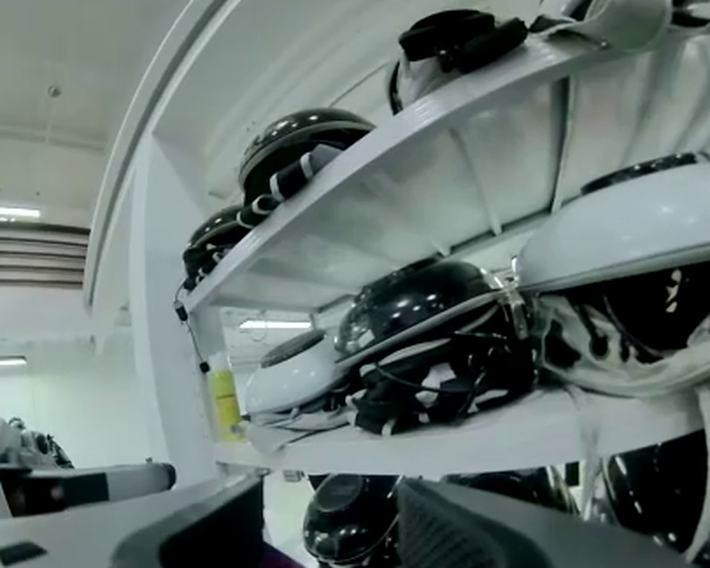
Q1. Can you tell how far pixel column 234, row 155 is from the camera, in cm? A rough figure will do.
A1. Pixel column 234, row 155 is at a depth of 142 cm.

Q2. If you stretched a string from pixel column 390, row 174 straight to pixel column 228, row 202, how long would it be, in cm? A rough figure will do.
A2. As the crow flies, pixel column 390, row 174 to pixel column 228, row 202 is 162 cm.

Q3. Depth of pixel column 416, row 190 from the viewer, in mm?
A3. In camera coordinates, pixel column 416, row 190 has a depth of 521 mm.

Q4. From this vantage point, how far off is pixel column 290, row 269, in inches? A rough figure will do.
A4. From the viewpoint of this photo, pixel column 290, row 269 is 27 in away.

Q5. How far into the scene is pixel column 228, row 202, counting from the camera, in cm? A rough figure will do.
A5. Relative to the camera, pixel column 228, row 202 sits at a depth of 173 cm.

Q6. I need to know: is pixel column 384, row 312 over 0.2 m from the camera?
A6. yes

